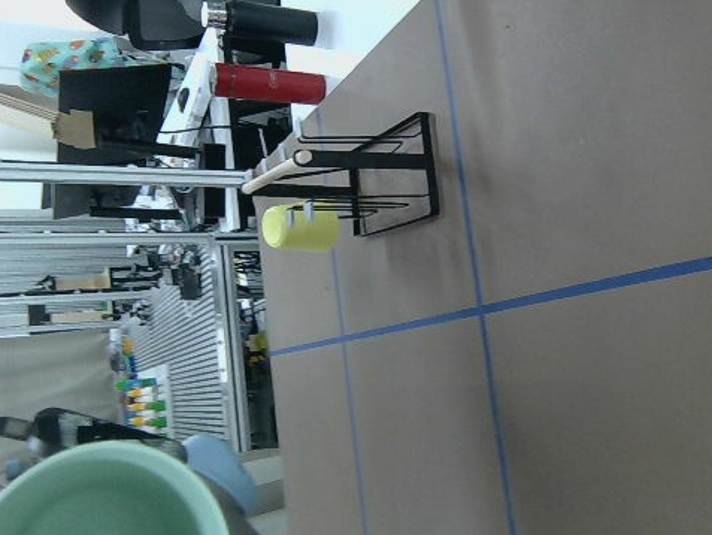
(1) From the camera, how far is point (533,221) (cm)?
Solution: 68.7 centimeters.
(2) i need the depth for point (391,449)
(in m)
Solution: 1.000 meters.
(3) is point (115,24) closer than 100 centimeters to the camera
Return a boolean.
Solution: False
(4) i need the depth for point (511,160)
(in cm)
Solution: 71.5 centimeters.
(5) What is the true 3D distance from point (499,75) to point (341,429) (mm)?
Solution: 671 millimeters.
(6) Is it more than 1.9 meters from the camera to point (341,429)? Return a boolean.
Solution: False
